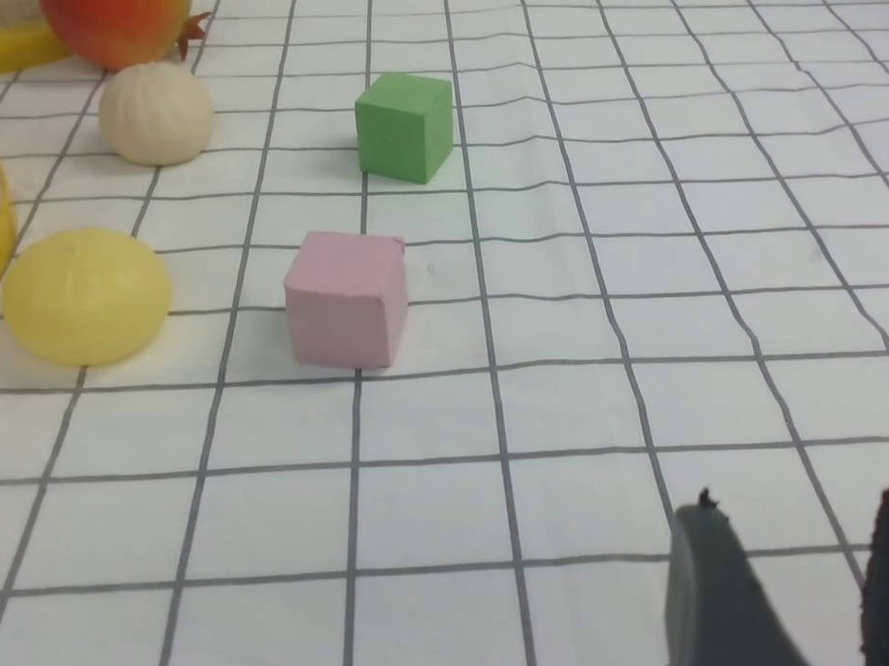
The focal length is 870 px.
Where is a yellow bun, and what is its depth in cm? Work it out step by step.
Position in the image: (88, 280)
Edges: (86, 228), (86, 364)
Apparent size = 364 - 228 = 136 px
Actual size ≈ 4.7 cm
Distance = focal length · actual size / apparent size = 870 · 4.7 / 136 = 30.1 cm
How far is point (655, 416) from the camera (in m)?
0.29
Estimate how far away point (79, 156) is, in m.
0.42
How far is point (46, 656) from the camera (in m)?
0.23
